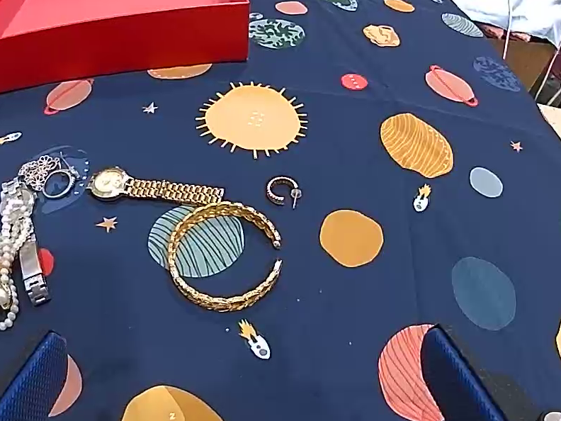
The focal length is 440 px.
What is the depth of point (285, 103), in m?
0.293
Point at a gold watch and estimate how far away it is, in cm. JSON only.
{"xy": [110, 183], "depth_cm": 24.4}
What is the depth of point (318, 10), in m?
0.387
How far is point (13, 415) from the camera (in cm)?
7.8
